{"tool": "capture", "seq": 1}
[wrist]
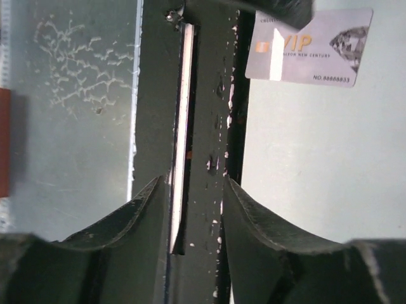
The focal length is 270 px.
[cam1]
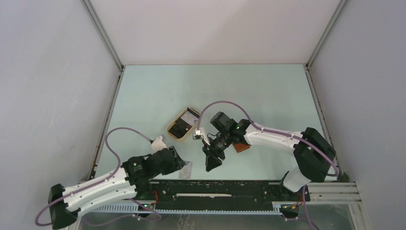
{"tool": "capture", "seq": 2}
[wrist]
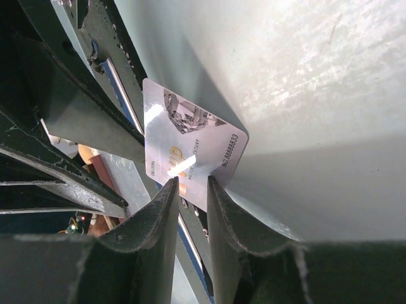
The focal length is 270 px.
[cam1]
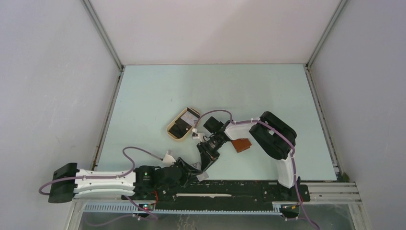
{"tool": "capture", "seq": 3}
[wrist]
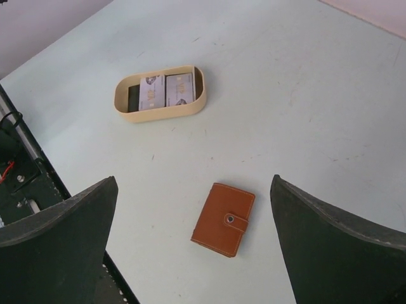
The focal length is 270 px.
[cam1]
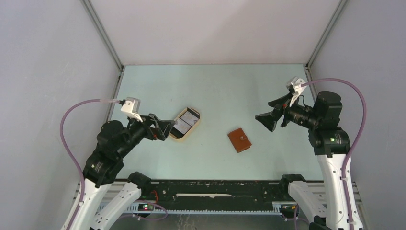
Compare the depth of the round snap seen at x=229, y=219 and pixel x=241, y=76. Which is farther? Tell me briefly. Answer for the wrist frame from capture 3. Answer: Pixel x=241, y=76 is more distant.
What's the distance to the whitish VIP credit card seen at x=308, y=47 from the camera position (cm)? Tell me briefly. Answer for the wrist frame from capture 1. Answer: I'd say 21.1 cm.
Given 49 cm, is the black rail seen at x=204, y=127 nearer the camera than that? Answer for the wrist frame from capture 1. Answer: Yes
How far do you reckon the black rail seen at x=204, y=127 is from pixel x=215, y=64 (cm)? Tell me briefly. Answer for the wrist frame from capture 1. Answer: approx 5.9 cm
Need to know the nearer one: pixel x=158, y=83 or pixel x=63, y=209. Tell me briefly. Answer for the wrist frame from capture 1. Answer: Pixel x=158, y=83, by the look of it.
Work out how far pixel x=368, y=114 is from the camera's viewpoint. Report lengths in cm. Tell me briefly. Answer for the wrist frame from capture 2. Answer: Pixel x=368, y=114 sits about 6.6 cm away.
